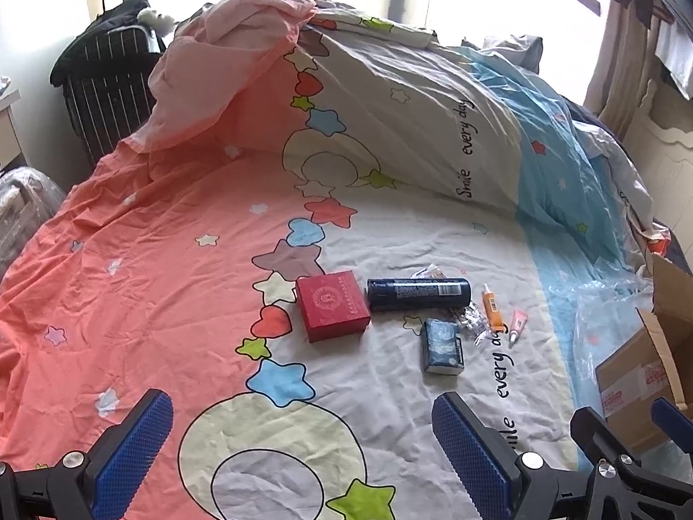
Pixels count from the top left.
1. Is the red box at 332,302 small enough across to fit a 46 millimeters opening?
No.
2. In this picture, how far from the camera is the red box at 332,302? Give it in millimetres.
About 348 millimeters.
3. Who's closer to the camera, the bottle at 386,293 or the star-print duvet at 309,138?
I'd say the bottle.
